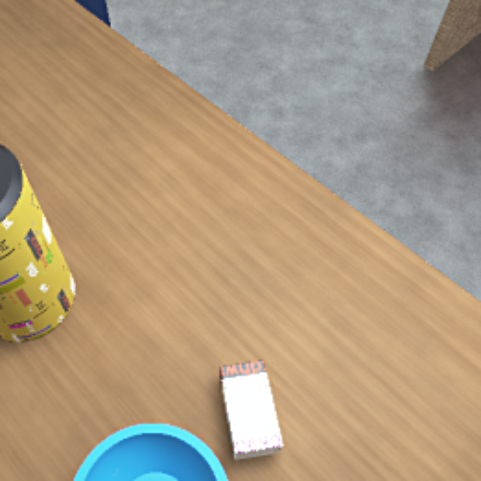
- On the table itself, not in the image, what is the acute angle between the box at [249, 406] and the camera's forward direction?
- about 15°
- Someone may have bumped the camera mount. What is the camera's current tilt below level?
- about 57°
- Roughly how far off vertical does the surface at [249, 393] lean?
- about 90°
